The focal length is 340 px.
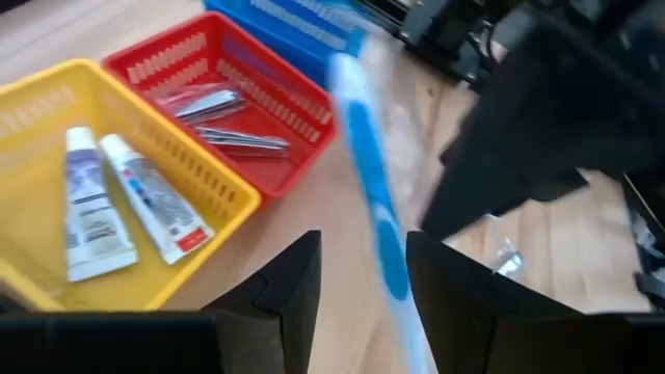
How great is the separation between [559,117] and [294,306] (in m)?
0.11

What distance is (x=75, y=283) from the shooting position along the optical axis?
0.660 feet

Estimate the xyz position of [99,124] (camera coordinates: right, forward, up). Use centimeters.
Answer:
(-17.3, 24.4, 4.8)

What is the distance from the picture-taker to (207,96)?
29.5 centimetres

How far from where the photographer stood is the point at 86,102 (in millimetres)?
231

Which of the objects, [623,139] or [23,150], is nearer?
[623,139]

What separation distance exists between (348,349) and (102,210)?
0.634 ft

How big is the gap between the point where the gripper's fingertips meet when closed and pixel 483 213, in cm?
4.3

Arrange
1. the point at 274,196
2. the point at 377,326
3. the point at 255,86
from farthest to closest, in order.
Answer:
the point at 255,86 > the point at 377,326 > the point at 274,196

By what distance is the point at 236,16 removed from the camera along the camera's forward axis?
29.3 cm

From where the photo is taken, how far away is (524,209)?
400 mm

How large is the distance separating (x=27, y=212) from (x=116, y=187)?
50mm

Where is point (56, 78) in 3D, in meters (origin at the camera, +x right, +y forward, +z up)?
(-0.174, 0.208, 0.070)

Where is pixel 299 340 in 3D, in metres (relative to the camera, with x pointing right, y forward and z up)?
(-0.008, 0.075, -0.034)

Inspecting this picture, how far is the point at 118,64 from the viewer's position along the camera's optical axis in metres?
0.23

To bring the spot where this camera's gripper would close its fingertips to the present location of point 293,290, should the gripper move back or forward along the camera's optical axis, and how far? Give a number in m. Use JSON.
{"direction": "back", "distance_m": 0.041}

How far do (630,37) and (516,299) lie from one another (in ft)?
0.34

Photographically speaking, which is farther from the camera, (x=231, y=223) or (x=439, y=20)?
(x=439, y=20)

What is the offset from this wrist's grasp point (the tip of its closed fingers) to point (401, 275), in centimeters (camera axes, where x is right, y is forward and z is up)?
(1.4, 1.3, -1.2)

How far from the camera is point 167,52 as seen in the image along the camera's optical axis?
0.863 feet

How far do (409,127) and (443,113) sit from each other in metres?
0.07

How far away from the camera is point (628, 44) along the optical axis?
0.11 metres

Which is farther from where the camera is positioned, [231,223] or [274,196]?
[274,196]

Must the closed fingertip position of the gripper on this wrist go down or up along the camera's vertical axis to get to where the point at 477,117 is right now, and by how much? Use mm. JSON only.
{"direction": "up", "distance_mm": 45}

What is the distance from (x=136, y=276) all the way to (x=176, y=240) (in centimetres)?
3.2

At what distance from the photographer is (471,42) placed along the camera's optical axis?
1.641 ft

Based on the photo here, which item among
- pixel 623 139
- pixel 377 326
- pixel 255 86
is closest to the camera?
pixel 623 139
